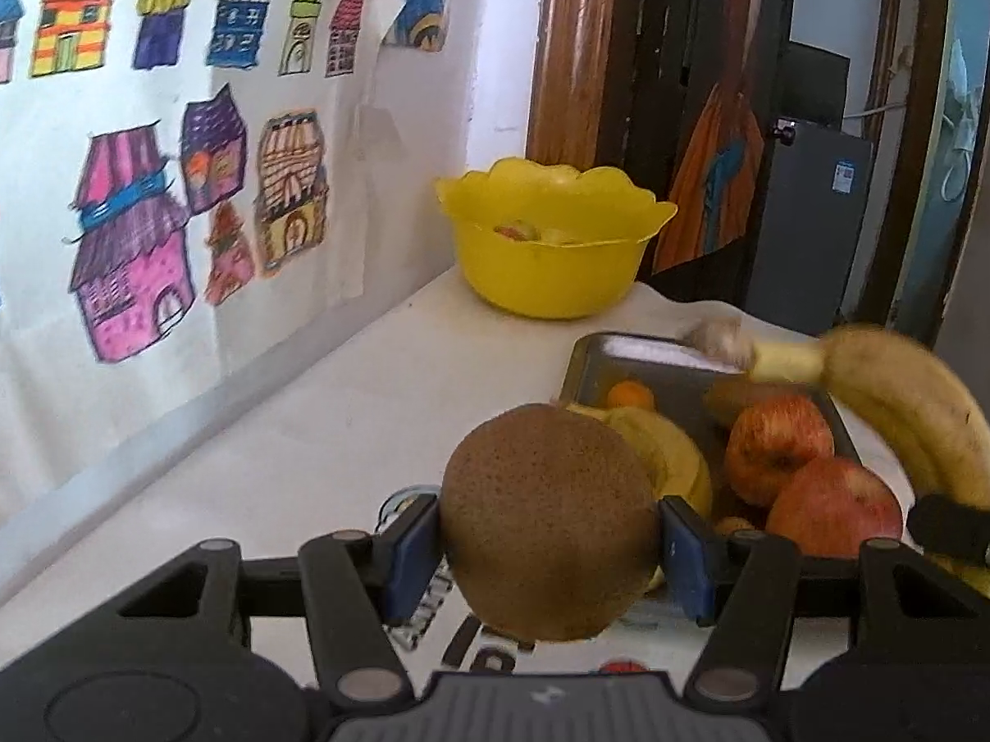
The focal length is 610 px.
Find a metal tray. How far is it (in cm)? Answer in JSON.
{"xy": [610, 358], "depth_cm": 48.8}
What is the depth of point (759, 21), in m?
1.089
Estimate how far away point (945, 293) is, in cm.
148.6
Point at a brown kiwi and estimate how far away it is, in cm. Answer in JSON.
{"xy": [550, 522], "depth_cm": 12.5}
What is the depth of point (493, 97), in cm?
62.4
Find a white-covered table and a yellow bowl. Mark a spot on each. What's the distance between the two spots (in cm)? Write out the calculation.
White-covered table: at (348, 399), depth ≈ 38.9 cm
Yellow bowl: at (553, 276), depth ≈ 50.0 cm
Gap across the image ≈ 16.6 cm
Depth gap = 50.0 - 38.9 = 11.1 cm
Straight-line distance = √(gap across the image² + depth gap²) = √(16.6² + 11.1²) = 20.0 cm
